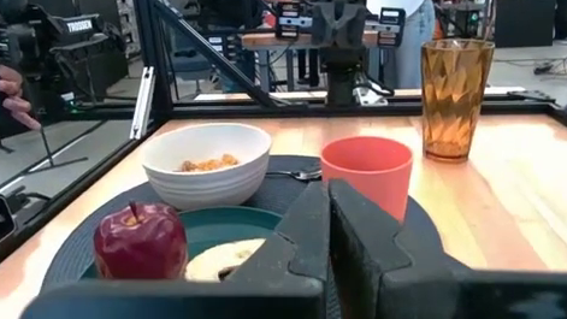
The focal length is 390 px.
Straight-line distance, the surface at x=98, y=173 to the surface at x=472, y=66? Answer: approximately 21.0 inches
Guess how far the surface at x=16, y=208 is from the lens. Answer: approximately 17.3 inches
distance camera the surface at x=30, y=177 Answer: approximately 109.9 inches
Looking at this photo, what's the depth of the surface at x=472, y=66? Answer: approximately 18.6 inches
Estimate how far the surface at x=16, y=208 lies from the surface at x=312, y=211 in the physical scene. Answer: approximately 18.6 inches
Is the surface at x=312, y=211 further away from the camera than the surface at x=98, y=173? True or false? Answer: false
Determine whether the surface at x=432, y=257 is located at a distance greater than 1 inch from the camera. True or false? Answer: true
Need depth of the surface at x=240, y=312 from the camera. Answer: approximately 1.4 inches
